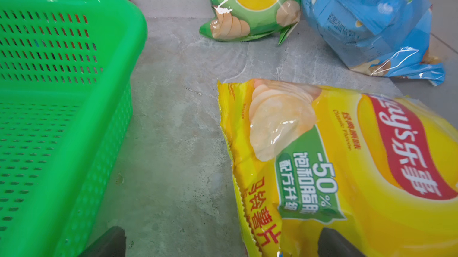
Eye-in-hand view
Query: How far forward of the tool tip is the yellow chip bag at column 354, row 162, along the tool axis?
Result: 0.038m
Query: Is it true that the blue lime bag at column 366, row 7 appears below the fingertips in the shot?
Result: no
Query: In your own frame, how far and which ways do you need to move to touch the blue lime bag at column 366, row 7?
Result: 0.149m right; 0.093m up; 0.177m forward
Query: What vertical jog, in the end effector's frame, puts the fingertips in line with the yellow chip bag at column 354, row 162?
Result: 0.012m up
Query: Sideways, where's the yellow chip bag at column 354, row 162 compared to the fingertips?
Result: 0.080m right
